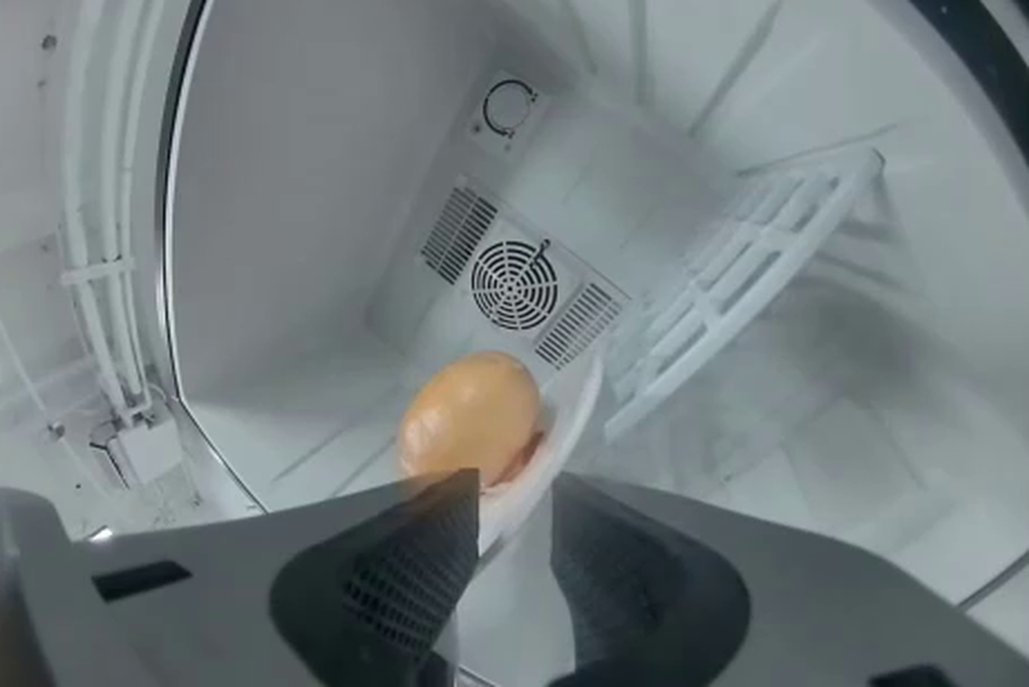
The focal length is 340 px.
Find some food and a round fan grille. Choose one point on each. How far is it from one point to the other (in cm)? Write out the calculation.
Food: at (479, 415), depth: about 14.8 cm
Round fan grille: at (513, 276), depth: about 29.7 cm
Offset in the image plane: about 7.7 cm
Depth offset = 29.7 - 14.8 = 14.9 cm
Straight-line distance = sqrt(offset in the image plane^2 + depth offset^2) = sqrt(7.7^2 + 14.9^2) = 16.8 cm
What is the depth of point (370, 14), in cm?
14.5
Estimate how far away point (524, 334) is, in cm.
31.1
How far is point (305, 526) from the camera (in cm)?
6.2
